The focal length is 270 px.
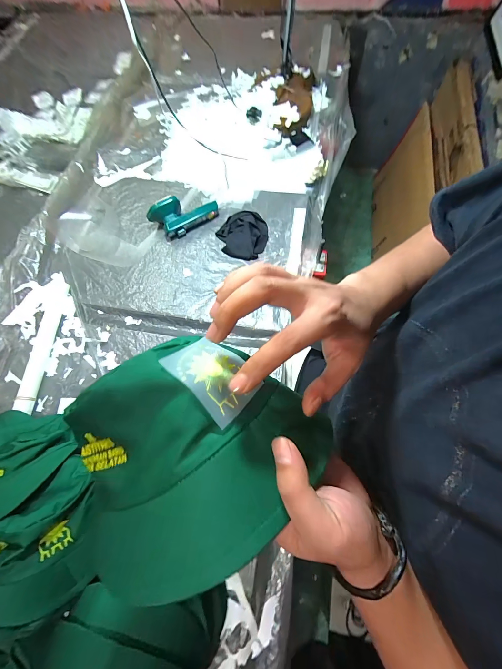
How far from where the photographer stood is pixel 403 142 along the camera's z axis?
55.58 inches

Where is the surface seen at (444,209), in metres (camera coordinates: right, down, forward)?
(0.223, -0.145, 0.309)

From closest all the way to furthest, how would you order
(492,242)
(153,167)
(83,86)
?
1. (492,242)
2. (153,167)
3. (83,86)

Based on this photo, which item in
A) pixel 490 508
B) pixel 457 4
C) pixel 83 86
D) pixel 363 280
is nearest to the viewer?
pixel 490 508

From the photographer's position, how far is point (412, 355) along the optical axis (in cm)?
24.8

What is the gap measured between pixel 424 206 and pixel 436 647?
1.74 m

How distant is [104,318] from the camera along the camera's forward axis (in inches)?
26.36

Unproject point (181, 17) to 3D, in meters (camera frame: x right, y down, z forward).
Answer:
(-0.322, -1.465, 1.237)

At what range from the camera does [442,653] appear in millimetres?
196

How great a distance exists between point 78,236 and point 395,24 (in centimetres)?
171.8

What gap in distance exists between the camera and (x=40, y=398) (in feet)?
1.98

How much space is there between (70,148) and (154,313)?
28.34 inches

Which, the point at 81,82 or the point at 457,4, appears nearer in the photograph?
the point at 81,82

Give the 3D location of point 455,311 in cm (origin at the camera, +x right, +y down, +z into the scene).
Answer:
(16.3, -1.8, 21.3)

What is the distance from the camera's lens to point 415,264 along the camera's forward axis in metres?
0.29

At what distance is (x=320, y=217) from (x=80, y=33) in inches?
54.13

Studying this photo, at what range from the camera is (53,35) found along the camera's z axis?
1.17 meters

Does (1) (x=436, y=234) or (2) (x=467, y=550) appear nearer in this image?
(2) (x=467, y=550)

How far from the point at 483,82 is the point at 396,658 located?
1.84 meters

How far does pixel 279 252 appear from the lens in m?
0.71

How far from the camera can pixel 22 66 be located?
1107 millimetres

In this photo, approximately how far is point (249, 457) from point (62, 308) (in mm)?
711
